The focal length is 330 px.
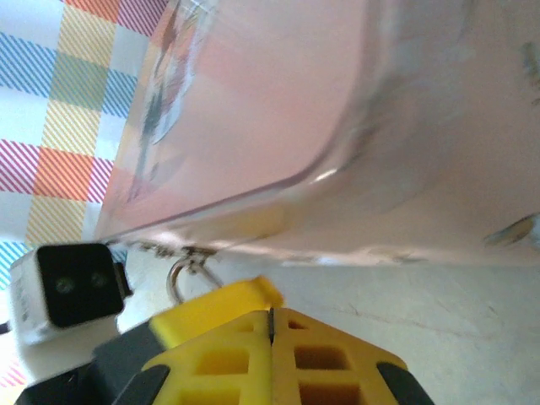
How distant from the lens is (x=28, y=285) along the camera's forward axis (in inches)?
5.76

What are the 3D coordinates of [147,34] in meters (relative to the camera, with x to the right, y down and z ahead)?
(-0.243, -0.347, 0.672)

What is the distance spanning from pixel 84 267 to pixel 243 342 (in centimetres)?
12.8

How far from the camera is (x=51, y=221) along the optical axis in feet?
1.988

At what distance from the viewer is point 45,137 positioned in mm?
591

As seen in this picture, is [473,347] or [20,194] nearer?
[473,347]

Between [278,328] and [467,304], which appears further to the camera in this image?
[467,304]

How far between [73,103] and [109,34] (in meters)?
0.153

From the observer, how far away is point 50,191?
1.973 ft

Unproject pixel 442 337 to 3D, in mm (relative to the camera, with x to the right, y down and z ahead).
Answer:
(70, 53, 130)

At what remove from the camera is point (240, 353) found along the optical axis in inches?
2.80

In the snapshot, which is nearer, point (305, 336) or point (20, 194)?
point (305, 336)

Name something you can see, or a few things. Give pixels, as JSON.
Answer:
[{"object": "shackle", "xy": [180, 277]}]

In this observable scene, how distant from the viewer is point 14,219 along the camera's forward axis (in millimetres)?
576

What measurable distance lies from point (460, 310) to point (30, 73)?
2.337 ft

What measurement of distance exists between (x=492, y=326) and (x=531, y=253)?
2.9 centimetres

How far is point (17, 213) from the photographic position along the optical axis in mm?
577

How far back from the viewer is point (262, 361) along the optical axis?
0.064 meters
